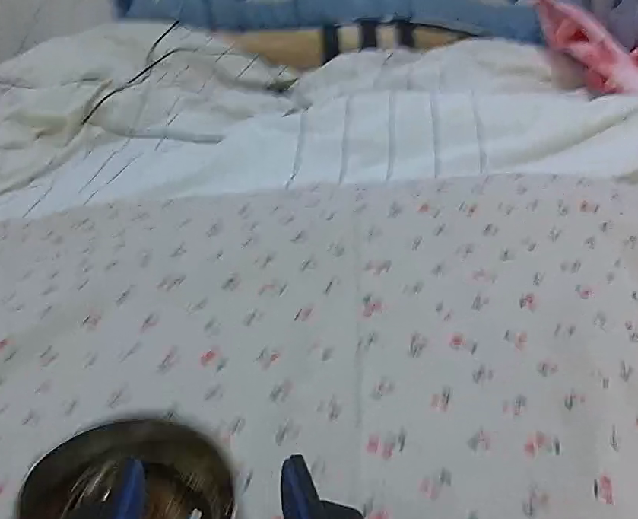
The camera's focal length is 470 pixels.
Which lies at the greater depth: the rumpled white striped duvet at (363, 128) or pixel (528, 256)?
The rumpled white striped duvet at (363, 128).
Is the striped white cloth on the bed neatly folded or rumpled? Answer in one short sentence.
The striped white cloth is rumpled.
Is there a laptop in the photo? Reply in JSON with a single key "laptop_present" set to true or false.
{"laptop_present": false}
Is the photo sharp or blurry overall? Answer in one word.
Blurry
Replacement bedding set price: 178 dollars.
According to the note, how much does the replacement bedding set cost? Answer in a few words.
178 dollars
